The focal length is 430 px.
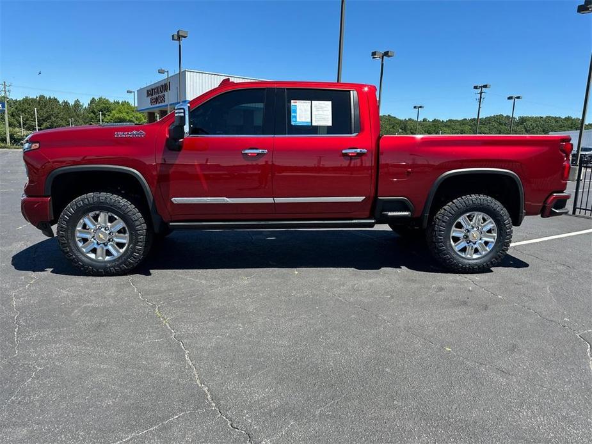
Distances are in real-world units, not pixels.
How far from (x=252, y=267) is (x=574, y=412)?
3.40m

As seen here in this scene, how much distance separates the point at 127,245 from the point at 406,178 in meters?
3.12

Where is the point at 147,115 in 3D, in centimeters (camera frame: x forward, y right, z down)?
(4634, -1619, -1162)

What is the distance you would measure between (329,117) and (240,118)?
98 cm

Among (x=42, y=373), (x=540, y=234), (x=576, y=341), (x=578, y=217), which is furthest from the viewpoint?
(x=578, y=217)

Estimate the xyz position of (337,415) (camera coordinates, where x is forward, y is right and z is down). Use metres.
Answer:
(2.36, 0.23, 1.08)

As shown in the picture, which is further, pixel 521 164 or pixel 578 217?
pixel 578 217

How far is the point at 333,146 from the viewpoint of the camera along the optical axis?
180 inches

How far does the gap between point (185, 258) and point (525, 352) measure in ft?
12.7

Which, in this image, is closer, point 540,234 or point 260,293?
point 260,293

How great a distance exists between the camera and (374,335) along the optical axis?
332 centimetres

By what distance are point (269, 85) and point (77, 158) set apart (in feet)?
7.06

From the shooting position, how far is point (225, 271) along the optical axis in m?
4.87

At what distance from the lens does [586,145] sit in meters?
56.8

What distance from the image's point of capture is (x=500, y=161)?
4.73 m

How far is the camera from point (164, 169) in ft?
14.6

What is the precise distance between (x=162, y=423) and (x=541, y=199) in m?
4.63

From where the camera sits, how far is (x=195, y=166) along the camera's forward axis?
4.45m

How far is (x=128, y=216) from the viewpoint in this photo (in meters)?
4.50

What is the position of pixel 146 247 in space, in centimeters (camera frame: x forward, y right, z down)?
(466, -163, 28)

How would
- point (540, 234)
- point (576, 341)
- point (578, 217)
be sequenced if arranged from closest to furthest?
point (576, 341)
point (540, 234)
point (578, 217)

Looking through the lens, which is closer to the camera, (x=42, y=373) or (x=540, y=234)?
(x=42, y=373)

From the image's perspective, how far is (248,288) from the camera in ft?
14.1
